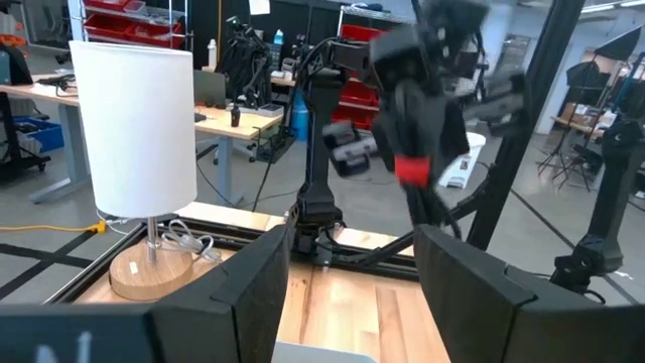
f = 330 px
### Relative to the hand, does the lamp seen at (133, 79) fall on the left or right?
left

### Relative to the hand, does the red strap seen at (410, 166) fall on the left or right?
right

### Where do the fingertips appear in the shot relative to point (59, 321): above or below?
above

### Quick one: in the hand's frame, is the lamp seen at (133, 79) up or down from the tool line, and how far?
up by 4.0 centimetres

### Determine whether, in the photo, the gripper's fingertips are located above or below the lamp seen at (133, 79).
below

